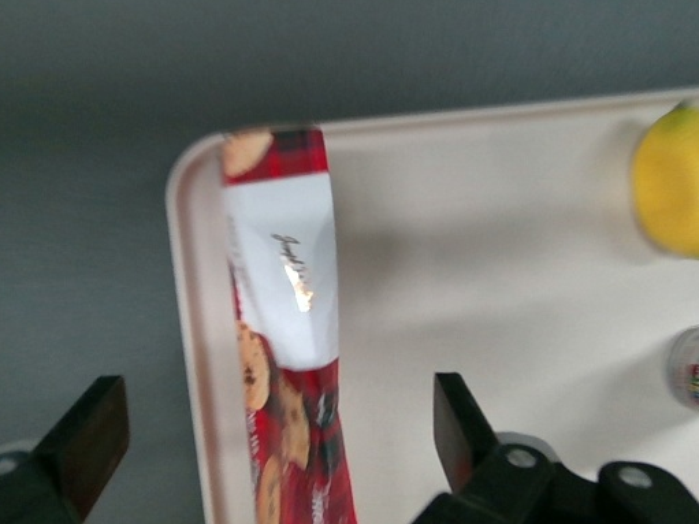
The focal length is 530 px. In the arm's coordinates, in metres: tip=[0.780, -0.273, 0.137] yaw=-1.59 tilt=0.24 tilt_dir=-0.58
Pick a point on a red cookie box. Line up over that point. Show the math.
Red cookie box: at (285, 323)
Going straight down, the gripper lands at: (269, 345)
Offset right in the image ≈ 0.006 m
Offset up in the image ≈ 0.010 m
Image right, in the arm's axes = (cos(yaw), sin(yaw)) = (cos(-1.59), sin(-1.59)) = (-0.019, -1.000)
Image up, in the arm's axes = (-sin(yaw), cos(yaw)) = (1.000, -0.019)
Move = offset right × image right + offset up × image up = 0.006 × (-0.019, -1.000) + 0.010 × (1.000, -0.019) = (0.010, -0.006) m
Target = tip + move = (0.780, -0.273) + (0.010, -0.006) = (0.790, -0.279) m
Length of the move = √(0.010² + (-0.006)²) = 0.012 m
Lined up to begin with (within 0.02 m)? 0.012 < 0.02, so yes
